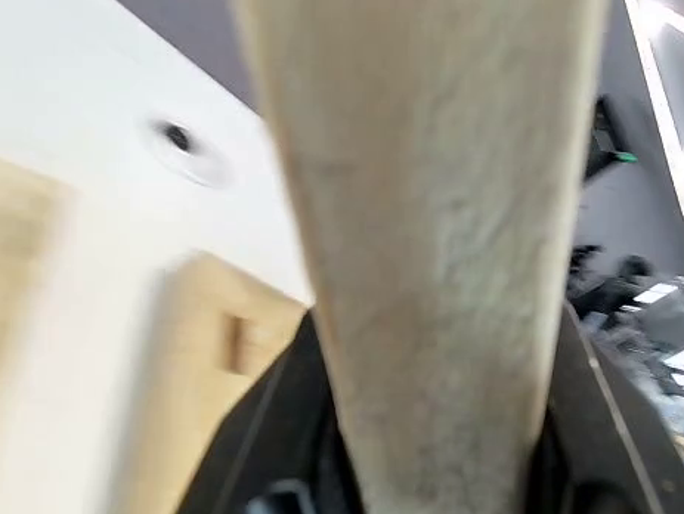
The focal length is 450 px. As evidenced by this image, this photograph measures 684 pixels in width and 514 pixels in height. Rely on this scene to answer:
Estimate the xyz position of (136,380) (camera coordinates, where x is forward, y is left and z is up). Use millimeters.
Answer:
(240, 101, -62)

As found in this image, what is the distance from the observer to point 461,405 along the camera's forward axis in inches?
2.06

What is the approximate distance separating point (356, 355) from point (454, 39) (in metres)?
0.035

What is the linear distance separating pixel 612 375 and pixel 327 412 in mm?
38

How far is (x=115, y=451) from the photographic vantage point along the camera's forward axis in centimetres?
21.6

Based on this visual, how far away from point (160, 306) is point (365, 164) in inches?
10.01

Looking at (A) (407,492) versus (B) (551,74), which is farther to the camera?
(A) (407,492)

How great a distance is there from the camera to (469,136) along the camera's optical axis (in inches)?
1.65

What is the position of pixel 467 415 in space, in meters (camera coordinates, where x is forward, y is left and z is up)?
(0.053, -0.015, -0.020)

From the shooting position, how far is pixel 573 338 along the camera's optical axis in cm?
6.0

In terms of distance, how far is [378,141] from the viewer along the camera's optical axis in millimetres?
43

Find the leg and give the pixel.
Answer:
[427, 217]

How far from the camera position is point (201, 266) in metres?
0.303

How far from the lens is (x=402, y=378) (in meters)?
0.052

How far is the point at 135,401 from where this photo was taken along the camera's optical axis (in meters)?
0.234

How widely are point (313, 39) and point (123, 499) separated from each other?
0.740ft
